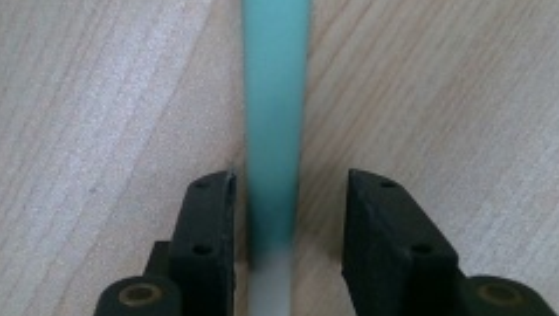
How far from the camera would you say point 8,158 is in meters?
0.106

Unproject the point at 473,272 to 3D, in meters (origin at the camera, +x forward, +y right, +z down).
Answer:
(0.116, 0.043, 0.026)

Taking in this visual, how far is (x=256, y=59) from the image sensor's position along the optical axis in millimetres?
103

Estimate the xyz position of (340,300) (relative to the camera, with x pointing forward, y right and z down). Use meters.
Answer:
(0.116, 0.014, 0.033)

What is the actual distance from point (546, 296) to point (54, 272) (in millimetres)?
112

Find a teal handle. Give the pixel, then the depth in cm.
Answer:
(274, 45), 10.3 cm

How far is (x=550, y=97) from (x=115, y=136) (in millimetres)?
92

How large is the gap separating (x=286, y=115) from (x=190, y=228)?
0.128 ft

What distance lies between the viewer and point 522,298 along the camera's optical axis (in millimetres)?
69

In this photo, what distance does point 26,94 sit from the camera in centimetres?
10.4

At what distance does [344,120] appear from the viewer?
0.359 feet

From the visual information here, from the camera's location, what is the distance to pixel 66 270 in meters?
0.111

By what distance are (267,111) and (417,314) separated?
5.1 cm

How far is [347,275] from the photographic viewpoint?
0.319 ft

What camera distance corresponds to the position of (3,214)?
108mm
